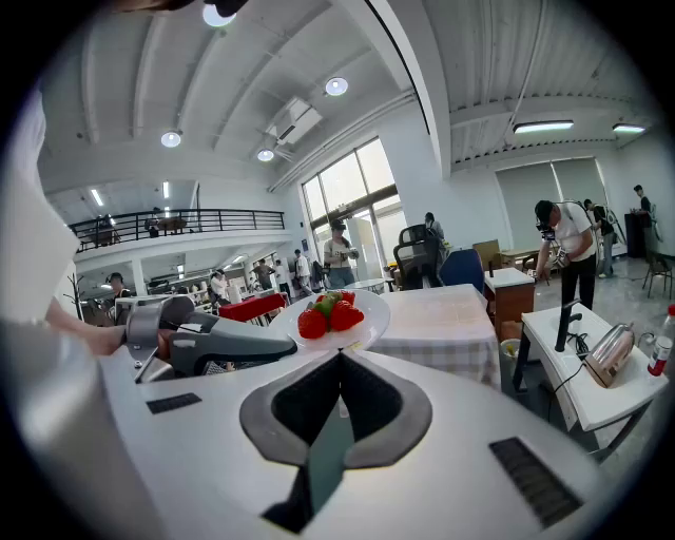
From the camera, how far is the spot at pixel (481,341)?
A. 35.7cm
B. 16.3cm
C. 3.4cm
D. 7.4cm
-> A
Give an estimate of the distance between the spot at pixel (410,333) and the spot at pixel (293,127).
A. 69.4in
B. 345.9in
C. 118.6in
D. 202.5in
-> D
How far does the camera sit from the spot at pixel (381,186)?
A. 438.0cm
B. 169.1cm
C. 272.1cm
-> A
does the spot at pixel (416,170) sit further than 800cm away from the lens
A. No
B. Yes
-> A
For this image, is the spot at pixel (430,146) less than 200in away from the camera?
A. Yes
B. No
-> A
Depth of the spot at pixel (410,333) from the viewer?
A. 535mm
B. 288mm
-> A
